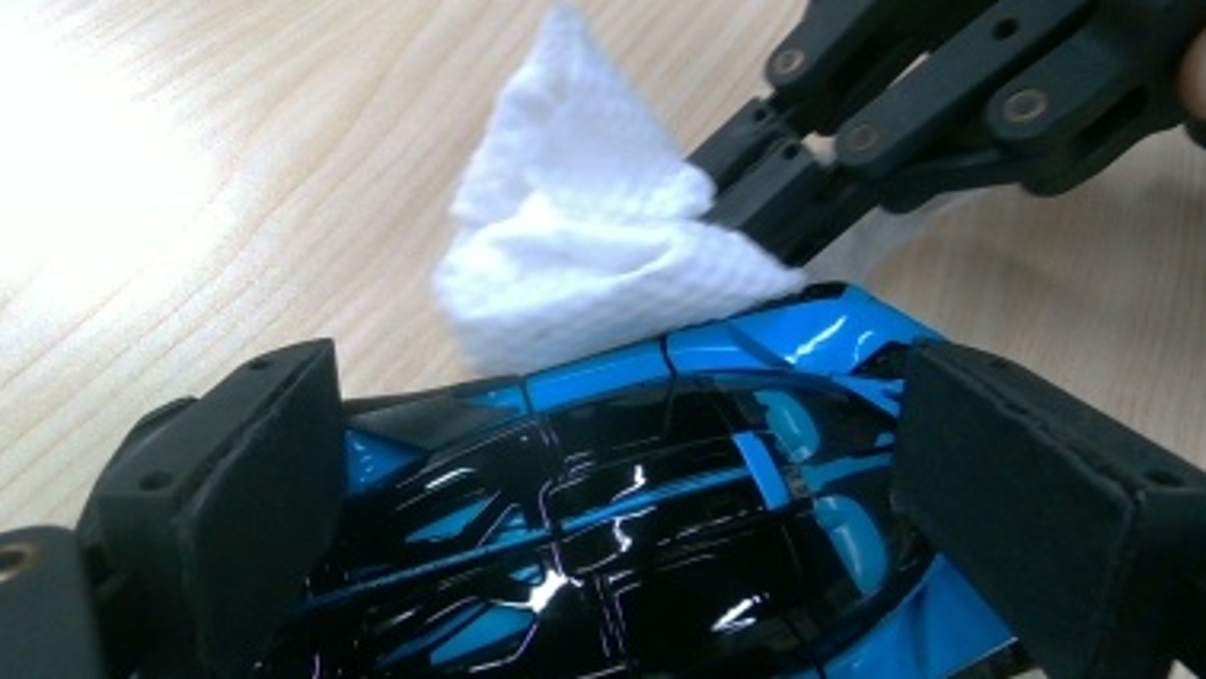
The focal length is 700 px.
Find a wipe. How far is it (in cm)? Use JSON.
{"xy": [579, 240], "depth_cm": 11.1}
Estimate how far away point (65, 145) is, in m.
0.172
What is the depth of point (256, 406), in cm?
7.2
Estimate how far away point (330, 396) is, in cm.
8.8
